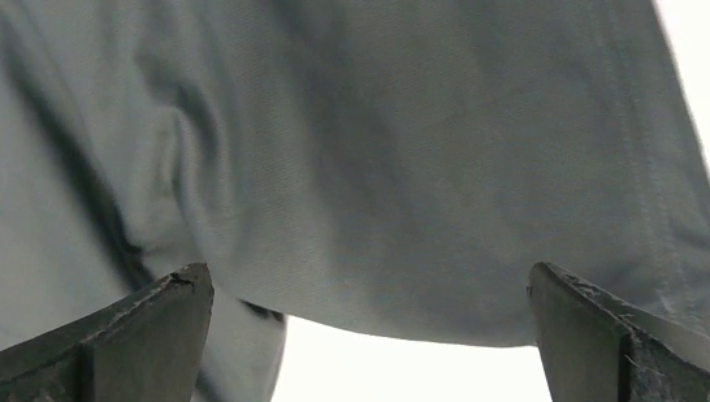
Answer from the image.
Distance from camera to point [198, 113]: does it exceed 59 cm?
[A] Yes
[B] No
B
Depth to point [213, 241], please.
[A] 18 cm
[B] 26 cm
B
How far into the scene is point [131, 4], counting from the camera?
[A] 37 cm
[B] 59 cm
[C] 93 cm
[D] 24 cm
D
Estimate depth: point [277, 155].
[A] 6 cm
[B] 9 cm
[C] 15 cm
[D] 24 cm
D
Please compute the straight-line distance between point [198, 113] and point [225, 279].
[A] 4 cm
[B] 8 cm
B
Report the point-to-point distance between point [131, 4] and point [277, 155].
[A] 9 cm
[B] 5 cm
A
Q: distance between point [213, 241] and point [207, 151]?
4 cm
